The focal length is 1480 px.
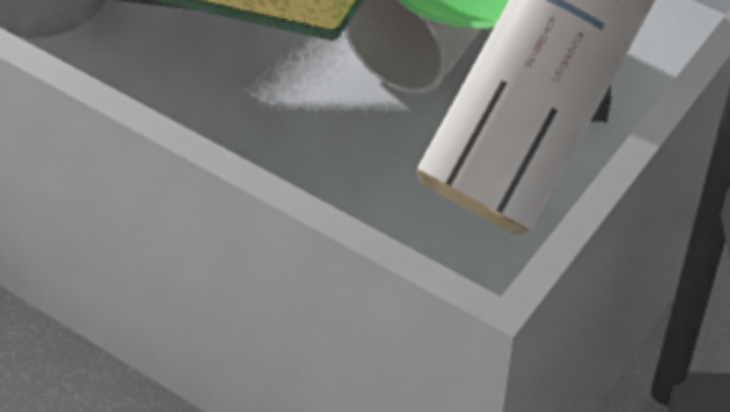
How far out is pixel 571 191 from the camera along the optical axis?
76.8cm

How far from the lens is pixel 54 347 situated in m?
0.705

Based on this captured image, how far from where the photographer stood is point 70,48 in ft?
2.738

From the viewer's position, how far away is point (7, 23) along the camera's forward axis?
2.732 ft

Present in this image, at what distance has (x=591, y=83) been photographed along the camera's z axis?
58.5 cm
